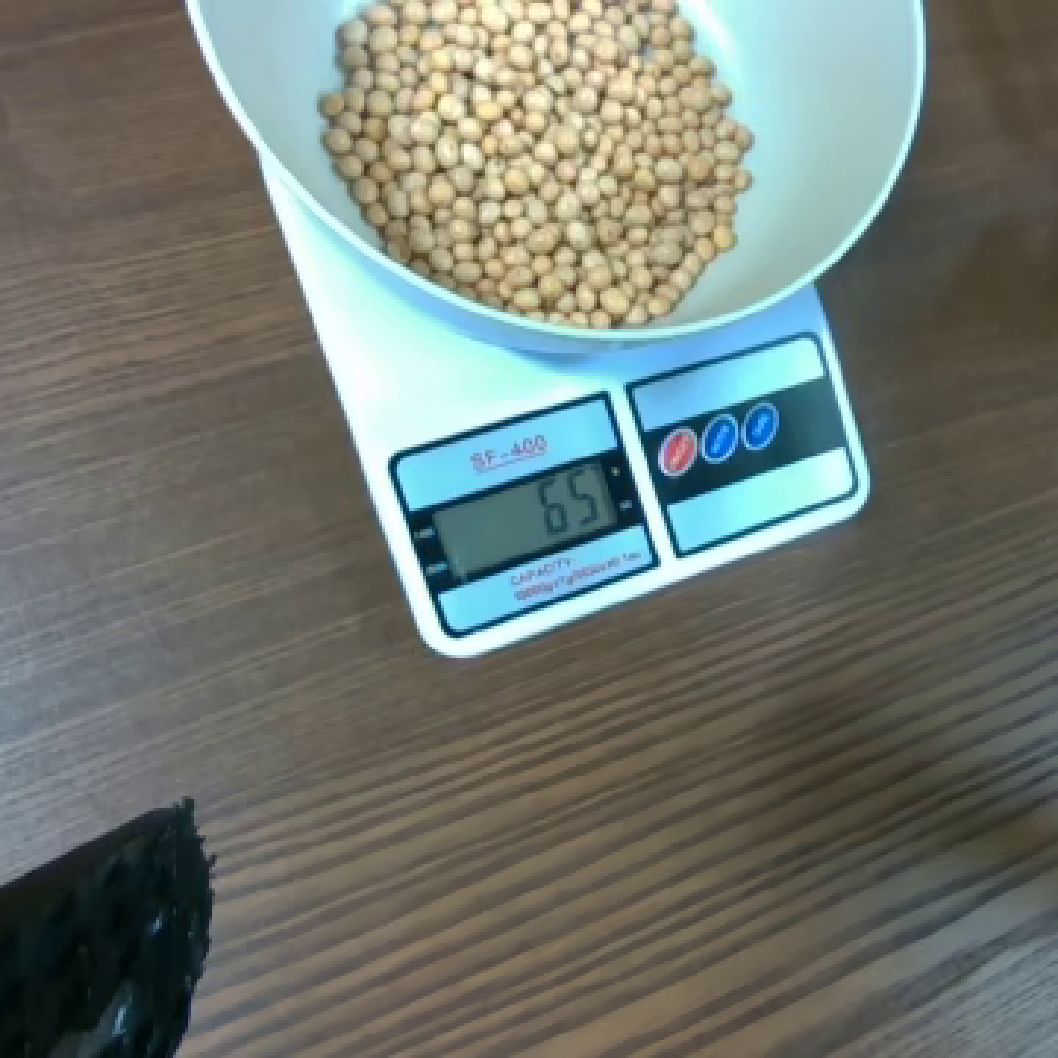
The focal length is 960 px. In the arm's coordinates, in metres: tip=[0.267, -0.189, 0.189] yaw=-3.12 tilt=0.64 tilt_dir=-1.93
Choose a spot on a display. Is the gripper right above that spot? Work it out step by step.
Display: pixel (548, 512)
Where the gripper would land: (492, 724)
Gap right in the image ≈ 0.013 m
Gap up in the image ≈ 0.063 m
Image right, in the arm's axes = (cos(yaw), sin(yaw)) = (cos(-3.12), sin(-3.12)) = (-1.000, -0.022)
Image up, in the arm's axes = (-sin(yaw), cos(yaw)) = (0.022, -1.000)
Move = gap right × image right + gap up × image up = 0.013 × (-1.000, -0.022) + 0.063 × (0.022, -1.000) = (-0.012, -0.063) m
Goal = tip + move = (0.267, -0.189) + (-0.012, -0.063) = (0.255, -0.252) m
Length of the move = √((-0.012)² + (-0.063)²) = 0.064 m
Lined up (within 0.02 m)? 0.064 ≥ 0.02, so no
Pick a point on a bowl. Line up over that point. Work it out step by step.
Bowl: pixel (818, 57)
Where the gripper would land: (492, 724)
Gap right in the image ≈ 0.079 m
Gap up in the image ≈ 0.188 m
Image right, in the arm's axes = (cos(yaw), sin(yaw)) = (cos(-3.12), sin(-3.12)) = (-1.000, -0.022)
Image up, in the arm's axes = (-sin(yaw), cos(yaw)) = (0.022, -1.000)
Move = gap right × image right + gap up × image up = 0.079 × (-1.000, -0.022) + 0.188 × (0.022, -1.000) = (-0.075, -0.190) m
Goal = tip + move = (0.267, -0.189) + (-0.075, -0.190) = (0.192, -0.379) m
Length of the move = √((-0.075)² + (-0.190)²) = 0.204 m
Lined up before moving (within 0.02 m)? 0.204 ≥ 0.02, so no
